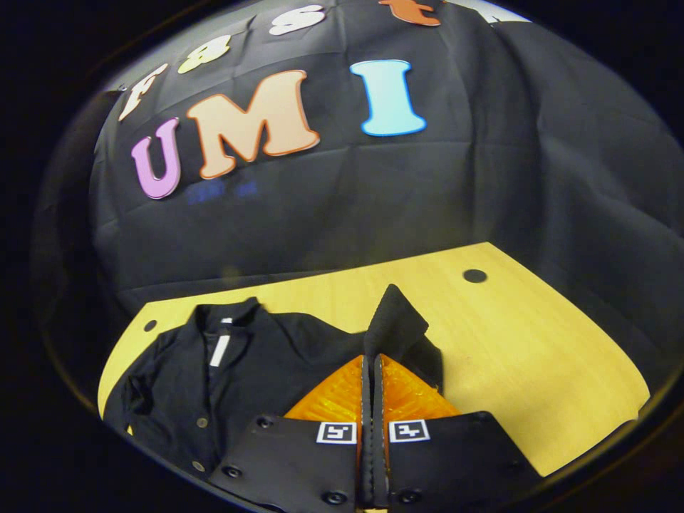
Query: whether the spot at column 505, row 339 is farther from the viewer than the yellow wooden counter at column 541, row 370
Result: yep
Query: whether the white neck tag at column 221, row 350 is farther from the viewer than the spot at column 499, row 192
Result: nope
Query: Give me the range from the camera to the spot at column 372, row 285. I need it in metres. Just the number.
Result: 0.476
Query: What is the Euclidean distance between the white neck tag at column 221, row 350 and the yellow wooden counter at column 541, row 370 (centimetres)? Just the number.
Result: 50.9
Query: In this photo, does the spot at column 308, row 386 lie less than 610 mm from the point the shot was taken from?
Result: yep
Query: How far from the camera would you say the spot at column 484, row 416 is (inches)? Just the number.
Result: 2.1
